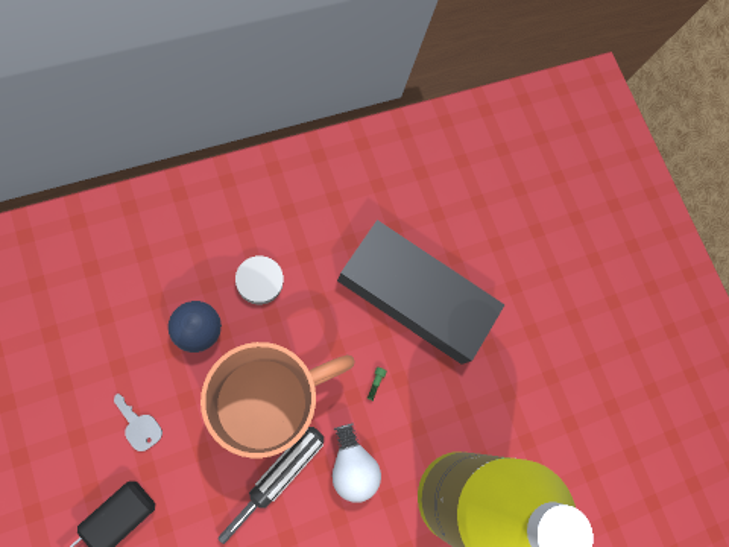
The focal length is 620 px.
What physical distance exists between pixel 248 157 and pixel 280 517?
29.7cm

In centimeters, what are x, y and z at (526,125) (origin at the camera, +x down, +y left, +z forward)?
(-14.0, -15.3, 58.5)

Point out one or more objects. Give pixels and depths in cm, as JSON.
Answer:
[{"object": "bottle", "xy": [498, 503], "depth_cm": 35.2}, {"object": "mug", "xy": [263, 397], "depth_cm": 48.8}, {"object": "screwdriver", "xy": [278, 477], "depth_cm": 46.2}, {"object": "ball", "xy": [195, 327], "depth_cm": 45.9}, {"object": "bulb", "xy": [354, 468], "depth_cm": 45.5}, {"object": "key", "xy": [138, 426], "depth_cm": 47.1}]

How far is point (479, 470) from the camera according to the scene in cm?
38.8

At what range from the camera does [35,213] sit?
1.646 ft

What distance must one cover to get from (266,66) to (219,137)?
219mm

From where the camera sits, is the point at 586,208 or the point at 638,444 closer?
the point at 638,444

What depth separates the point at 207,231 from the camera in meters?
0.518

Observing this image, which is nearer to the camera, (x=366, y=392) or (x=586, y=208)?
(x=366, y=392)

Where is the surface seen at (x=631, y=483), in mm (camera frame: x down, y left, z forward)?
(175, -222, 517)

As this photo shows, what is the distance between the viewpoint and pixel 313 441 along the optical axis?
0.472 meters

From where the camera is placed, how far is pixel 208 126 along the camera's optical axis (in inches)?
43.20

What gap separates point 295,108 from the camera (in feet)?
3.754

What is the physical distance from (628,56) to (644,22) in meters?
0.106

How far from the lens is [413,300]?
498 millimetres

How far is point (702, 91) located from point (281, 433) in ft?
1.811

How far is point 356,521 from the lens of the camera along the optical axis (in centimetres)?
47.9
